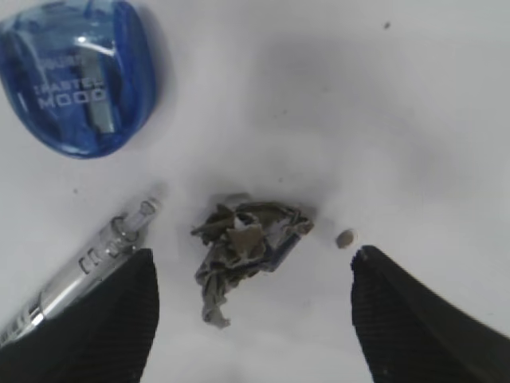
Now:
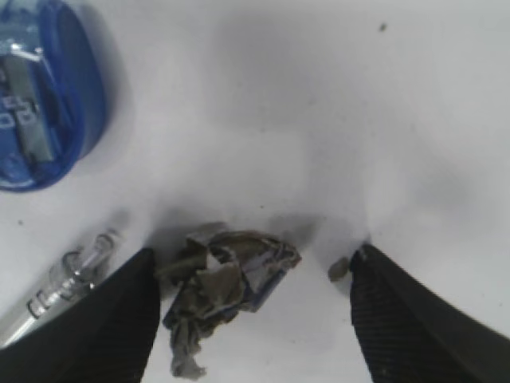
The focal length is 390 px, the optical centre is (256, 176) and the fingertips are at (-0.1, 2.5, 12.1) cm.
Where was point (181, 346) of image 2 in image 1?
[210, 295]
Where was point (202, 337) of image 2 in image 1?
[229, 287]
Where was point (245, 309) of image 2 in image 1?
[264, 268]
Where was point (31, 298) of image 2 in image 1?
[83, 256]
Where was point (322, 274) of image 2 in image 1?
[331, 241]
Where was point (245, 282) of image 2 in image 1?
[265, 244]
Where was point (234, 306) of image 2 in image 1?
[256, 263]
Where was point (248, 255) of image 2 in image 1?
[268, 221]
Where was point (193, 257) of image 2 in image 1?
[222, 220]
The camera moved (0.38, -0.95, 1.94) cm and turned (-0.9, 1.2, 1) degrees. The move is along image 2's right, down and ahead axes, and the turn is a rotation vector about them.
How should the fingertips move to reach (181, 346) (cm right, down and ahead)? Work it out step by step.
Match in image 1: (210, 295)
Lens distortion: small
With the camera's turn undone = (210, 295) rotated by (0.9, -1.2, -1) degrees = (204, 289)
Shift in y = 289 - 346 = -57 px
Pixels from centre = 289 - 176 = 113 px
Depth = (focal length × move down - pixels from centre × move ahead) / shift = (390 × (-0.95) - 113 × 1.94) / (-57) = (-370.5 - 219.22) / (-57) = -589.72 / (-57) = 10.3 cm
Right of the camera = (x - centre x) × depth / focal length = (181 - 256) × 10.3 / 390 = -2.0 cm
Down from the camera = (y - centre y) × depth / focal length = (346 - 176) × 10.3 / 390 = 4.5 cm
Offset = (right, down, depth) - fingertips = (-2.0, 4.5, 10.3) - (-0.1, 2.5, 12.1) = (-1.9, 2.0, -1.8) cm
Between the fingers? yes
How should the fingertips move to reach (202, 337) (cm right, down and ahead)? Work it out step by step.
Match in image 1: (229, 287)
Lens distortion: small
With the camera's turn undone = (229, 287) rotated by (0.9, -1.2, -1) degrees = (223, 281)
Shift in y = 281 - 337 = -56 px
Pixels from centre = 281 - 176 = 105 px
Depth = (focal length × move down - pixels from centre × move ahead) / shift = (390 × (-0.95) - 105 × 1.94) / (-56) = (-370.5 - 203.7) / (-56) = -574.2 / (-56) = 10.3 cm
Right of the camera = (x - centre x) × depth / focal length = (202 - 256) × 10.3 / 390 = -1.4 cm
Down from the camera = (y - centre y) × depth / focal length = (337 - 176) × 10.3 / 390 = 4.3 cm
Offset = (right, down, depth) - fingertips = (-1.4, 4.3, 10.3) - (-0.1, 2.5, 12.1) = (-1.3, 1.8, -1.8) cm
Between the fingers? yes
